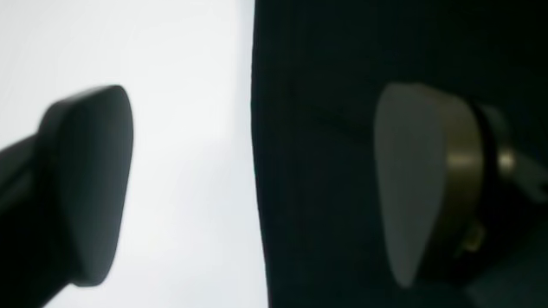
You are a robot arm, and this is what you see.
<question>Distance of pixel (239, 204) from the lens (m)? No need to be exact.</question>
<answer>About 0.19 m.</answer>
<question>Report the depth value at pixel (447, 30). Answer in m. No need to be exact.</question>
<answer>About 0.18 m.</answer>
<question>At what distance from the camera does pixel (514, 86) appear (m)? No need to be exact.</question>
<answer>About 0.16 m.</answer>
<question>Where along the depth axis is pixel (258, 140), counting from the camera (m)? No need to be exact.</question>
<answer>About 0.19 m.</answer>
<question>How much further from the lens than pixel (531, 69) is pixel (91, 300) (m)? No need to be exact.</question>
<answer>About 0.05 m.</answer>
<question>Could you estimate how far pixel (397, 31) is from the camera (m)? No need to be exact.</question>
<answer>About 0.18 m.</answer>
